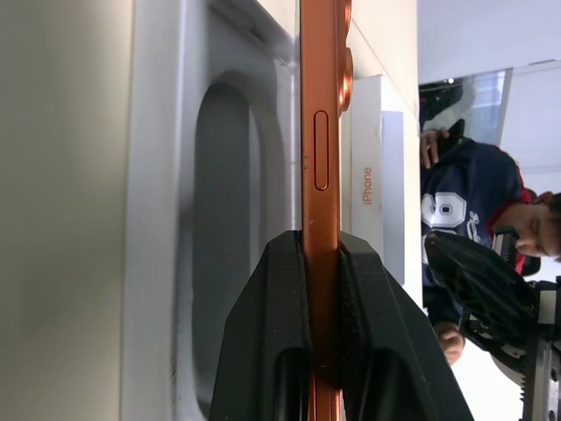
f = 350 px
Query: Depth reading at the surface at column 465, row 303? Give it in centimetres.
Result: 18.1 cm.
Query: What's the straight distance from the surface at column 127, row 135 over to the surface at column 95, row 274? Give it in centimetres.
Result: 4.2 cm.
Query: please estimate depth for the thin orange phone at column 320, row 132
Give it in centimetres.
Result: 7.9 cm.
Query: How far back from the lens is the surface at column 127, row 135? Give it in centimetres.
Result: 10.5 cm.
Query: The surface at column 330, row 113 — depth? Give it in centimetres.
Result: 7.9 cm.
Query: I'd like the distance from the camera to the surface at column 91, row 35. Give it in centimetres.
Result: 9.6 cm.
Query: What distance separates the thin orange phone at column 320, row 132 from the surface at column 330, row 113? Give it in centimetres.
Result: 0.5 cm.
